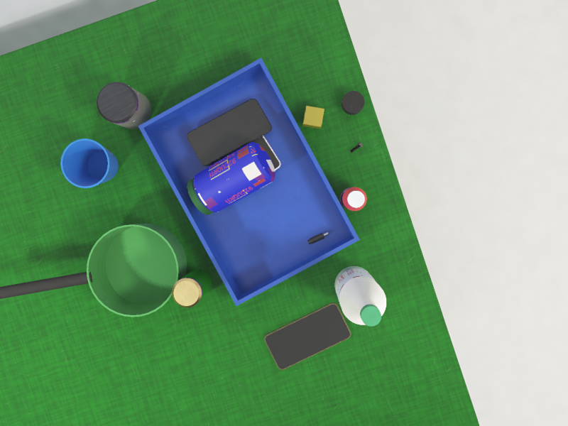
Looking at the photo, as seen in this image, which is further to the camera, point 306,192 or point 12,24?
point 12,24

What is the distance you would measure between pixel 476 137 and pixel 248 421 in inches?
50.58

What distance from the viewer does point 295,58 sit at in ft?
3.899

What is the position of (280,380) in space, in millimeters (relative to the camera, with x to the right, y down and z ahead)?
(-6, 334, 1211)

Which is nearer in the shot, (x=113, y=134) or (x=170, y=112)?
(x=170, y=112)

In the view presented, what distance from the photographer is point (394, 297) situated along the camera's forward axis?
1198 mm

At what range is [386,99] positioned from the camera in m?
2.048

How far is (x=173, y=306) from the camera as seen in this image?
1.212 metres

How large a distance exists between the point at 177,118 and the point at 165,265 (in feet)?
0.955

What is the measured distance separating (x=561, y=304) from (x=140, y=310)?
1509 millimetres

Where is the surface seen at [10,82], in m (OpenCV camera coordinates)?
(-0.543, -0.258, 1.207)

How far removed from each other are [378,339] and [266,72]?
55.9cm

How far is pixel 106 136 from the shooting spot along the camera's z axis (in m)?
1.205

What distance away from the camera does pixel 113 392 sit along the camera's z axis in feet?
4.009

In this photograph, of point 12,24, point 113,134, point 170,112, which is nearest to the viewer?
point 170,112

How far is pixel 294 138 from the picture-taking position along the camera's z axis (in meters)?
1.191

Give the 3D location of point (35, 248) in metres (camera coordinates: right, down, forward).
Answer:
(-0.497, 0.072, 1.217)

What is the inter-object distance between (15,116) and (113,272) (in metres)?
0.365

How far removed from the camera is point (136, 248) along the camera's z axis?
120.7cm

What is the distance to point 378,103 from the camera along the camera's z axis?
2.050 meters

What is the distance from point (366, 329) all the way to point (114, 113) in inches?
24.76

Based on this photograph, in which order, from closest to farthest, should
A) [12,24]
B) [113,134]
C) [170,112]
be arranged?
1. [170,112]
2. [113,134]
3. [12,24]
